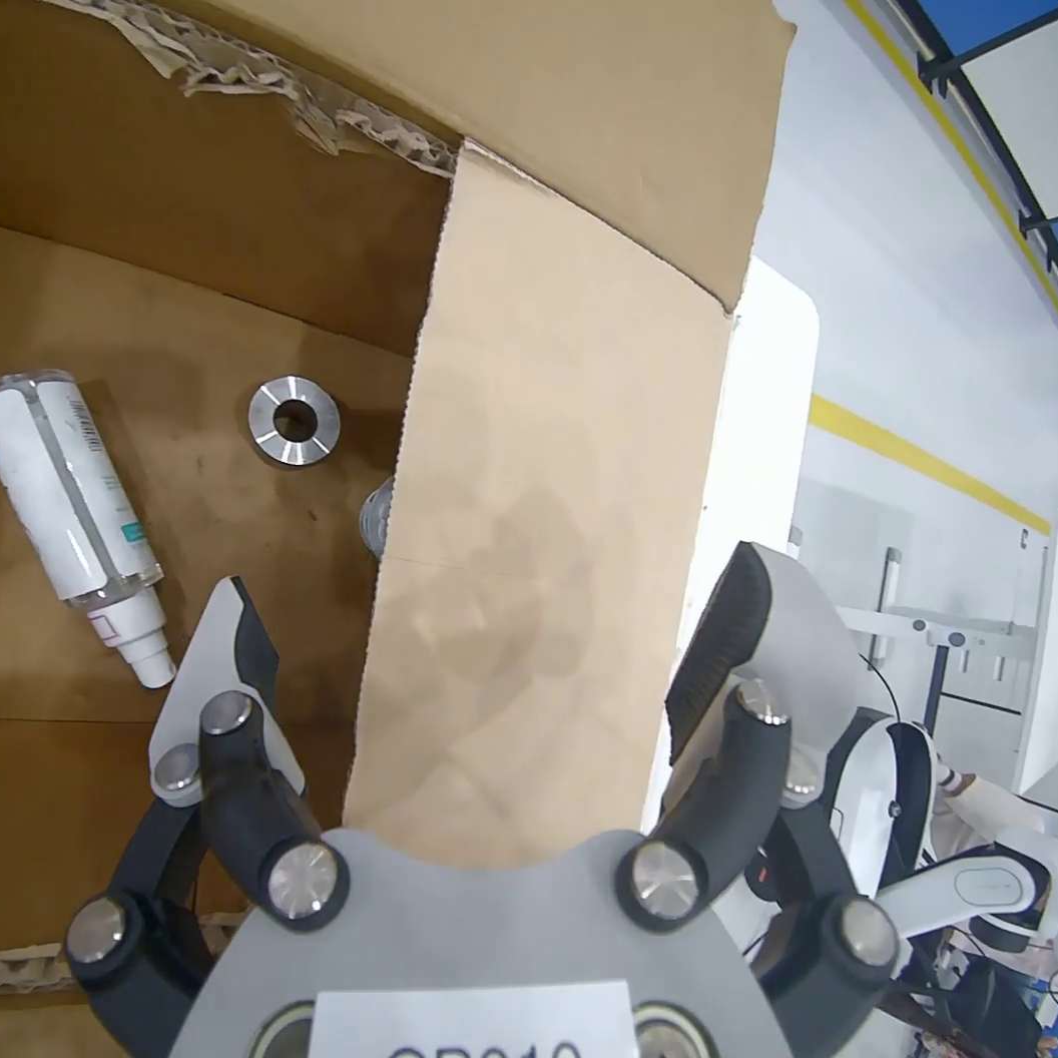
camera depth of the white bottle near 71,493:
19.7 cm.
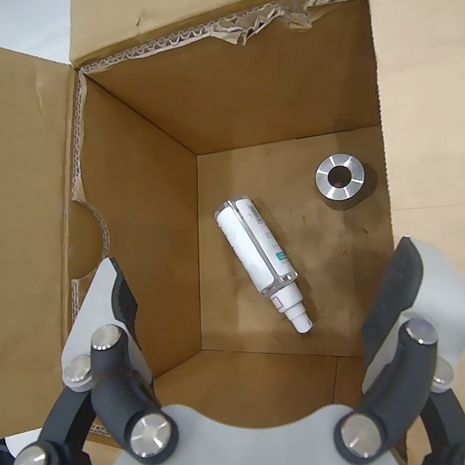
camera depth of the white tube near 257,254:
26.1 cm.
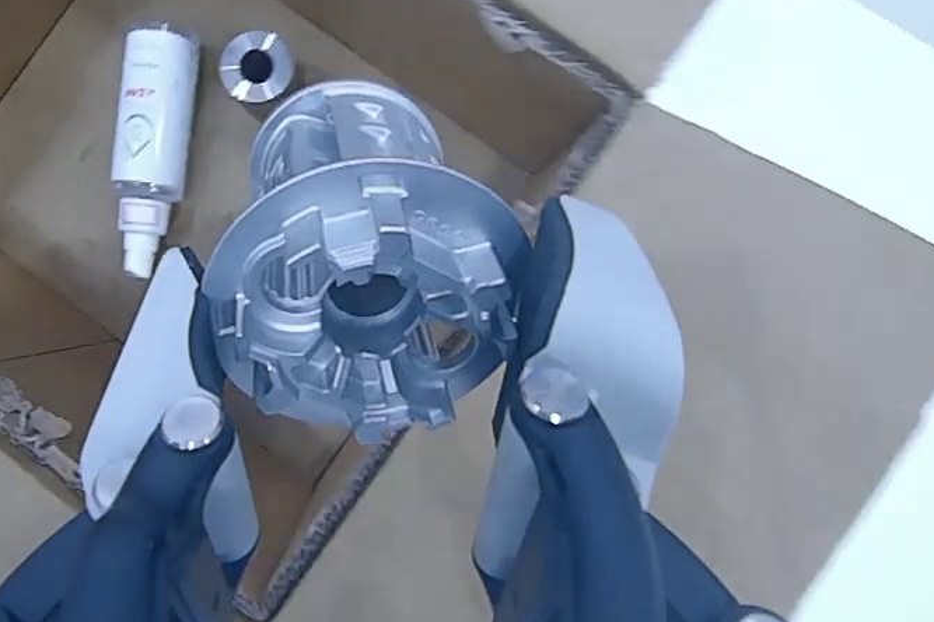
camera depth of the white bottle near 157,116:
37.0 cm.
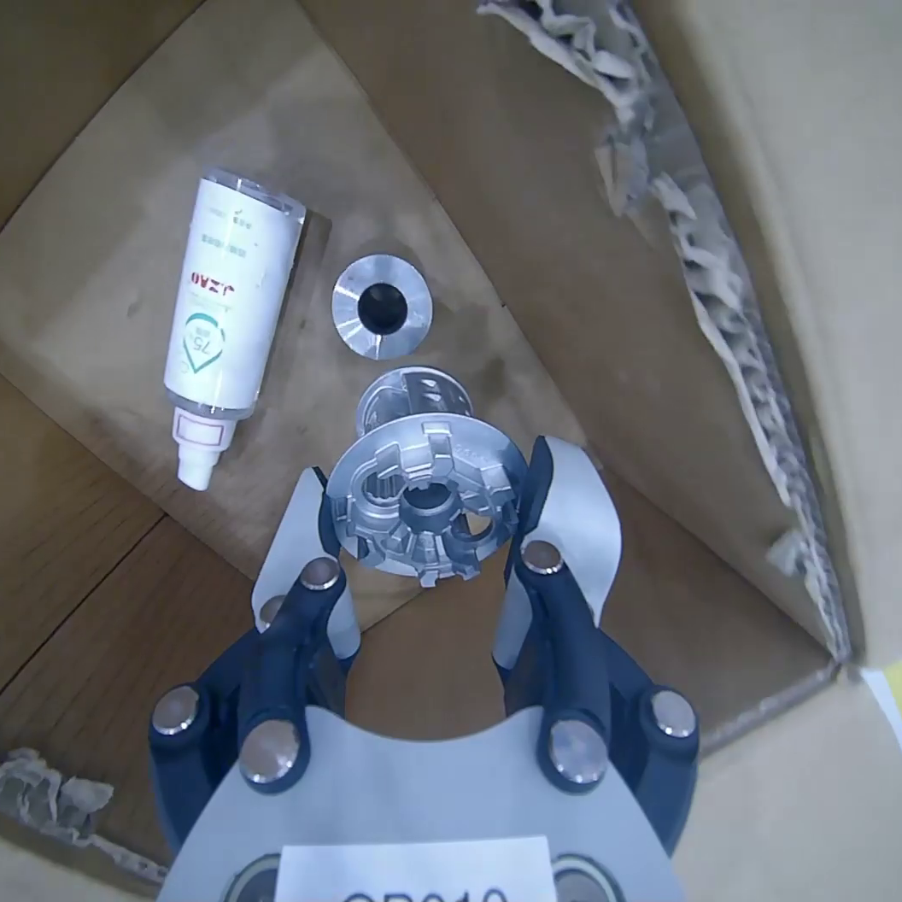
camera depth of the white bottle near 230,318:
17.2 cm.
